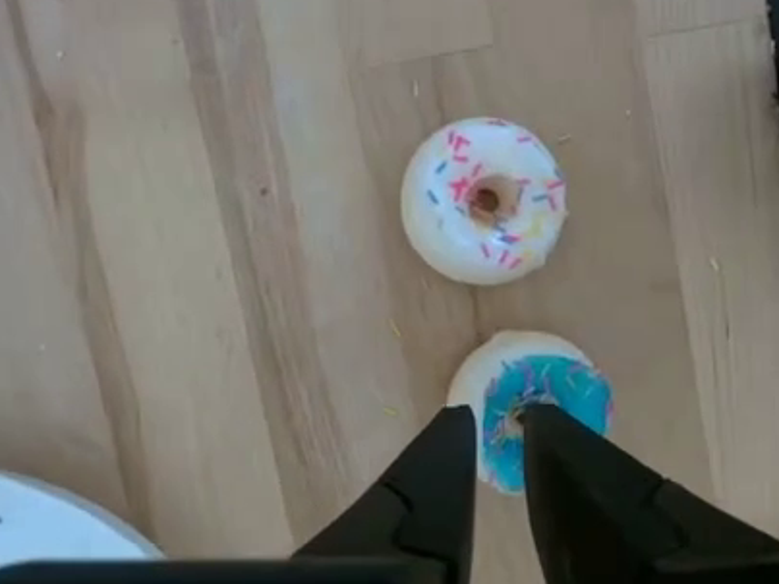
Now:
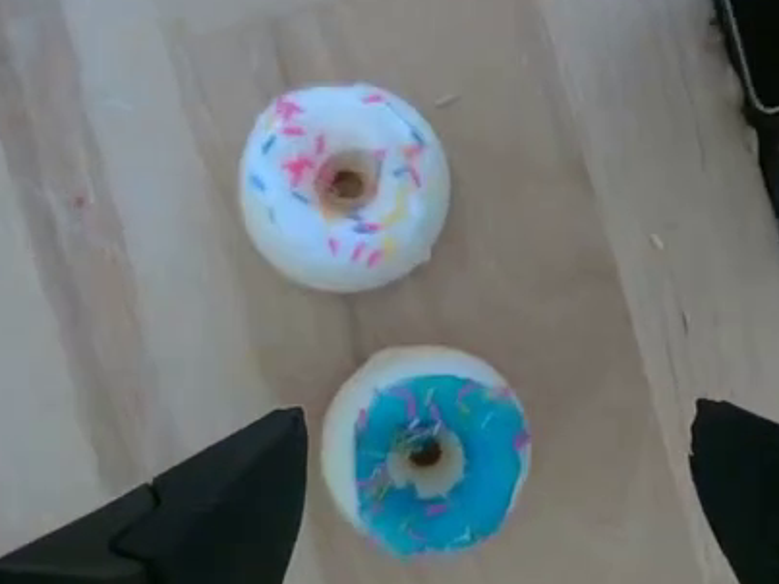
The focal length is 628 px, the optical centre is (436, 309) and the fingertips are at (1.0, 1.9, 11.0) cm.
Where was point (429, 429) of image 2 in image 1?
[537, 396]
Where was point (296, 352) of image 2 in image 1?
[429, 328]
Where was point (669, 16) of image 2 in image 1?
[742, 83]
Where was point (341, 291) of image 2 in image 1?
[480, 284]
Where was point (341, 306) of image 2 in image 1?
[466, 294]
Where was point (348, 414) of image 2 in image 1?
[479, 381]
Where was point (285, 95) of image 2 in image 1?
[451, 127]
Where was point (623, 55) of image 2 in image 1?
[703, 113]
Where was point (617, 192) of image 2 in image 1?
[688, 223]
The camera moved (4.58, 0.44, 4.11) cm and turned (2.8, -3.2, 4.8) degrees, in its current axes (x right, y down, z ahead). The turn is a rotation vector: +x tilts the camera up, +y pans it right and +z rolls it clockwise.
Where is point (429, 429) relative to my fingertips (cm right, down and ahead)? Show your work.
Match in image 1: (537, 396)
Lens distortion: small
Corrected for the turn = (537, 396) rotated by (-2.8, 3.2, -4.8) degrees = (583, 418)
Shift in x = 583 - 429 = 154 px
Pixels from centre = 583 - 436 = 147 px
Depth = (focal length × move right - pixels from centre × move ahead) / shift = (628 × 4.58 - 147 × 4.11) / 154 = (2876.24 - 604.17) / 154 = 2272.07 / 154 = 14.8 cm
Right of the camera = (x - centre x) × depth / focal length = (429 - 436) × 14.8 / 628 = -0.2 cm
Down from the camera = (y - centre y) × depth / focal length = (429 - 309) × 14.8 / 628 = 2.8 cm
Offset = (right, down, depth) - fingertips = (-0.2, 2.8, 14.8) - (1.0, 1.9, 11.0) = (-1.2, 0.9, 3.8) cm
Is that point where the fingertips would close? no
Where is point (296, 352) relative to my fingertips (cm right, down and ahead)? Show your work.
Match in image 1: (429, 328)
Lens distortion: small
Corrected for the turn = (429, 328) rotated by (-2.8, 3.2, -4.8) degrees = (467, 358)
Shift in x = 467 - 296 = 171 px
Pixels from centre = 467 - 436 = 31 px
Depth = (focal length × move right - pixels from centre × move ahead) / shift = (628 × 4.58 - 31 × 4.11) / 171 = (2876.24 - 127.41) / 171 = 2748.83 / 171 = 16.1 cm
Right of the camera = (x - centre x) × depth / focal length = (296 - 436) × 16.1 / 628 = -3.6 cm
Down from the camera = (y - centre y) × depth / focal length = (352 - 309) × 16.1 / 628 = 1.1 cm
Offset = (right, down, depth) - fingertips = (-3.6, 1.1, 16.1) - (1.0, 1.9, 11.0) = (-4.6, -0.8, 5.1) cm
Is that point where the fingertips would close? no
